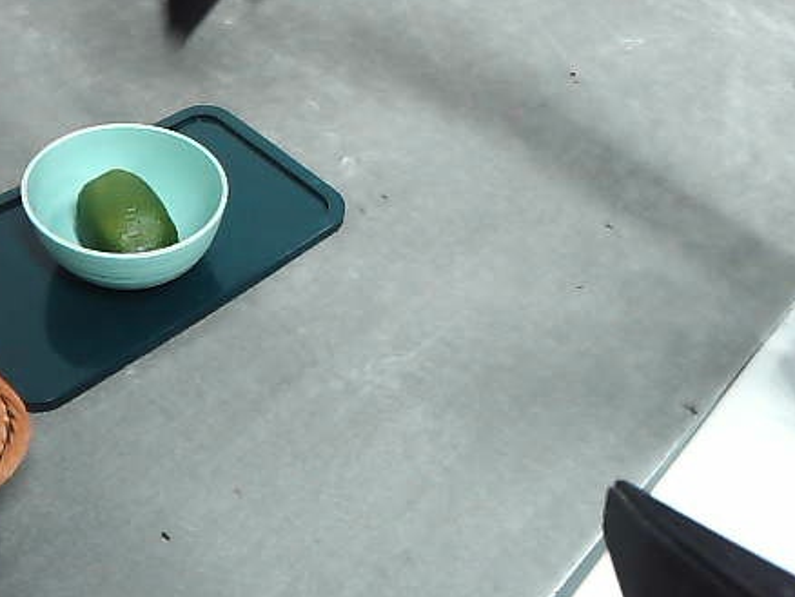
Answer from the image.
1. Which way sideways should the avocado move so that it sits halfway across the photo horizontally?
(A) left (B) right
B
2. The dark tray at pixel (271, 211) is fixed in place; which horizontal direction should the avocado be shifted to reach it?
(A) left (B) right
B
3. Imagine someone sliding the teal bowl at pixel (57, 215) over to the dark tray at pixel (271, 211). Right or left, in the image?
(A) right (B) left
A
